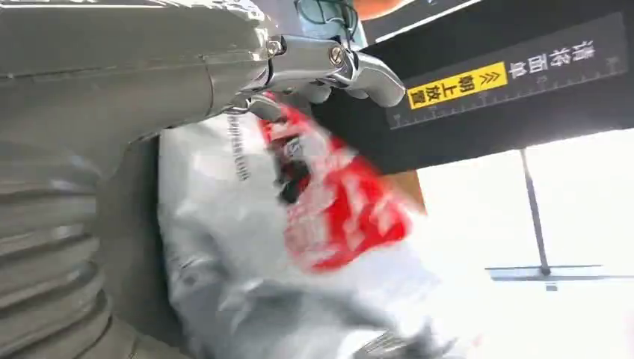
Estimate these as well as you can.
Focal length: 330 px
Tell me how far it is between the spot at pixel (326, 123) and the spot at pixel (306, 108). Measure in mm. Format: JSON

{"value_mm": 33}

Need depth of the spot at pixel (326, 123) from the camera. Measure in mm. Format: JSON

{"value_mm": 420}

Camera distance of the spot at pixel (306, 108) in mm? Format: JSON

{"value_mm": 417}

